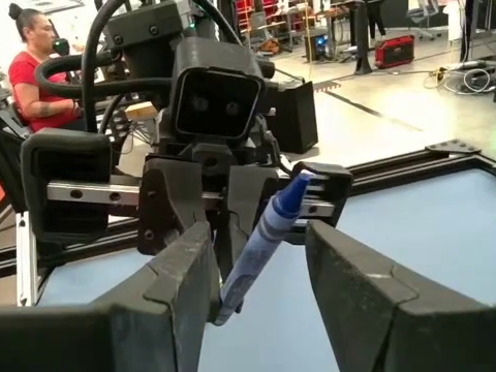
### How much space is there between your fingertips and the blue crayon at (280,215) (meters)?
Roughly 0.021m.

